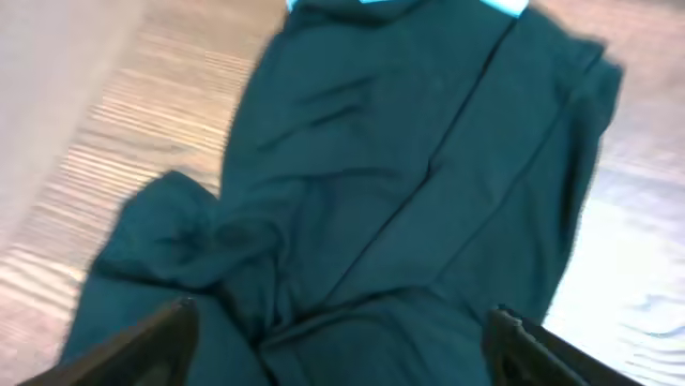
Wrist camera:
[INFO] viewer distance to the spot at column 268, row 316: 22 centimetres
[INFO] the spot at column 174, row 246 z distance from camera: 24 centimetres
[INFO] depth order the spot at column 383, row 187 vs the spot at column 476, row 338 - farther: the spot at column 383, row 187
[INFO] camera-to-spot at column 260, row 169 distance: 26 centimetres
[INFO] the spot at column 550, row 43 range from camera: 27 centimetres
